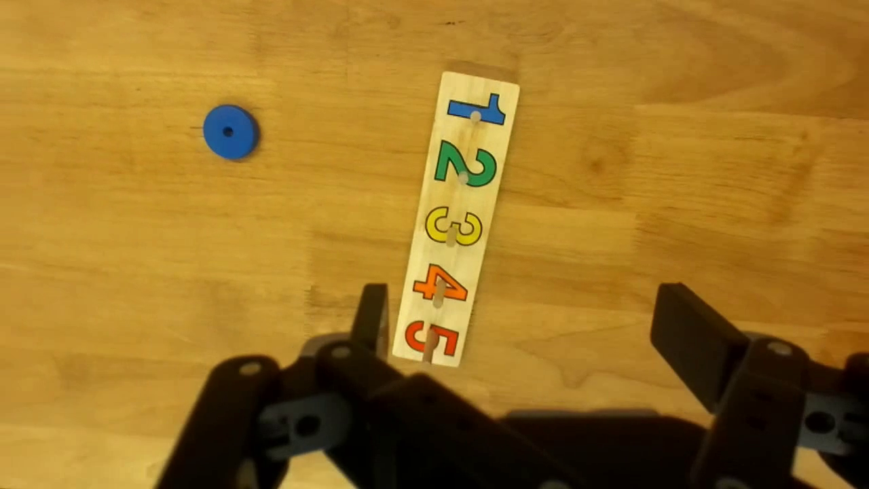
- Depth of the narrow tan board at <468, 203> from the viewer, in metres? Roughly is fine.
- 0.36 m.
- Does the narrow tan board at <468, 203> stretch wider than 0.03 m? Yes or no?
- Yes.
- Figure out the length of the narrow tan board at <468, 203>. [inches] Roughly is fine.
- 9 in.
